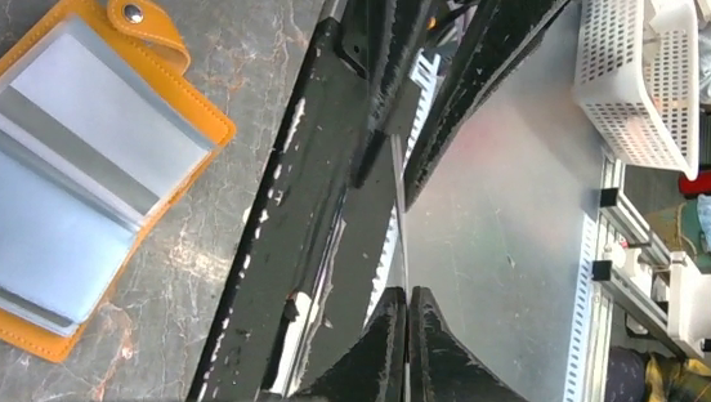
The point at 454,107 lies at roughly 5.4 in from the camera.
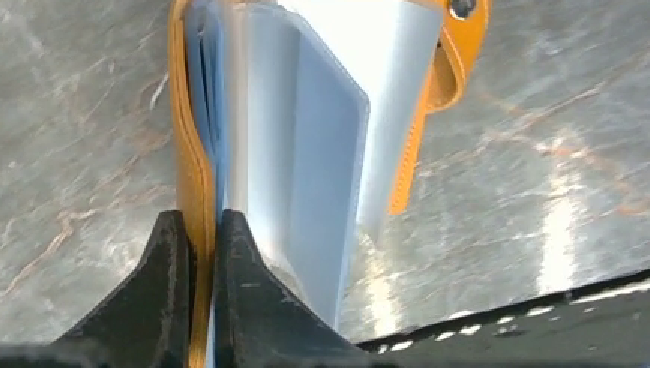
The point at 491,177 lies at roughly 10.8 in from the camera.
